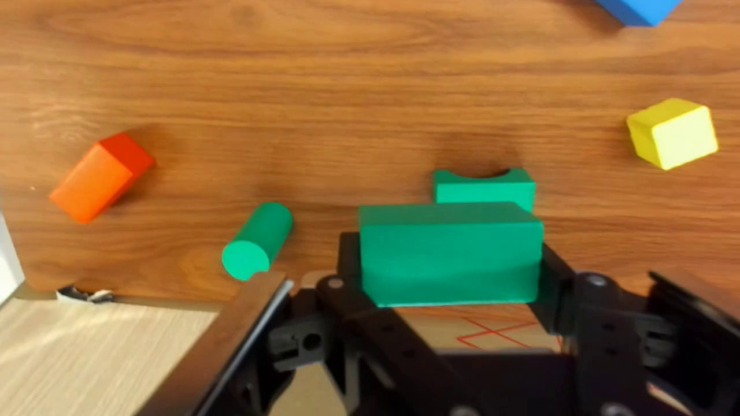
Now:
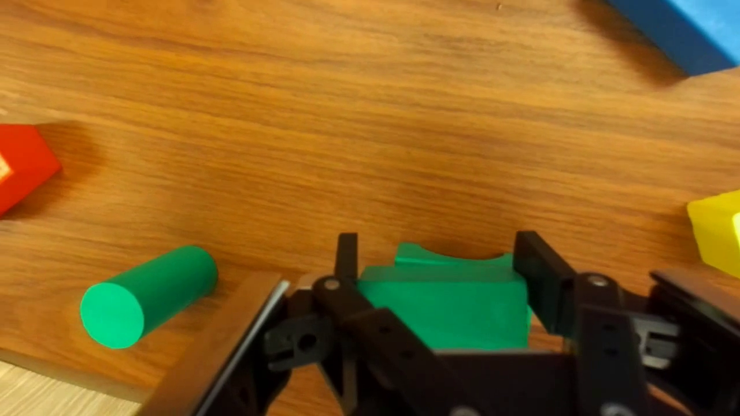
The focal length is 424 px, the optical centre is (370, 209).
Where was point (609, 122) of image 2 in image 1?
[570, 67]
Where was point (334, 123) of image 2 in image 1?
[366, 97]
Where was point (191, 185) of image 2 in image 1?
[262, 159]
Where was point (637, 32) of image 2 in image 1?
out of view
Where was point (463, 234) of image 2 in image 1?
[472, 163]
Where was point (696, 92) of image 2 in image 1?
[630, 37]
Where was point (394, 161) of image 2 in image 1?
[415, 118]
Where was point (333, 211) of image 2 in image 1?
[374, 161]
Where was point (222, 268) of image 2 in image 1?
[296, 214]
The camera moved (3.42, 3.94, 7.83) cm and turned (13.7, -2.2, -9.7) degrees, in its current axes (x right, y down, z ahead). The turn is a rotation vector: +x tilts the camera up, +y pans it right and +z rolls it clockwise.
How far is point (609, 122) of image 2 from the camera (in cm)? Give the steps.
Same point in image 1: (570, 67)
Lens distortion: small
Without the rotation = (570, 67) rotated by (-13.7, 2.2, 9.7) degrees = (594, 207)
Shift in y = 207 - 122 = 85 px
Pixels from centre = 207 - 209 = -2 px
Depth = (focal length · move down - pixels from centre · move ahead) / shift = (424 · 3.94 - (-2) · 7.83) / 85 = (1670.56 - (-15.66)) / 85 = 1686.22 / 85 = 19.8 cm
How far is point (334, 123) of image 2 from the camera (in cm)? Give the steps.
Same point in image 1: (366, 97)
Lens distortion: small
Without the rotation = (366, 97) rotated by (-13.7, 2.2, 9.7) degrees = (392, 203)
Shift in y = 203 - 123 = 80 px
Pixels from centre = 203 - 209 = -6 px
Depth = (focal length · move down - pixels from centre · move ahead) / shift = (424 · 3.94 - (-6) · 7.83) / 80 = (1670.56 - (-46.98)) / 80 = 1717.54 / 80 = 21.5 cm
